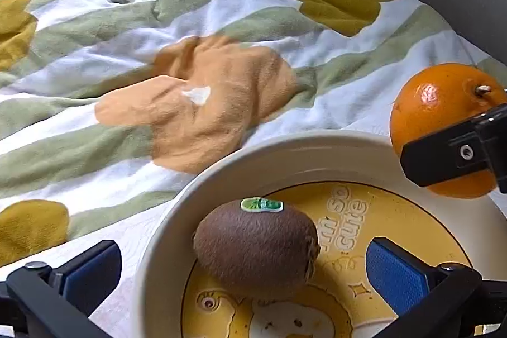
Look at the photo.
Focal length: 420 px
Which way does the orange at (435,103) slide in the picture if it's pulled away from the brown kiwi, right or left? right
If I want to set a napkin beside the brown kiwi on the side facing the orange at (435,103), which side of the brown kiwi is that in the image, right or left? right
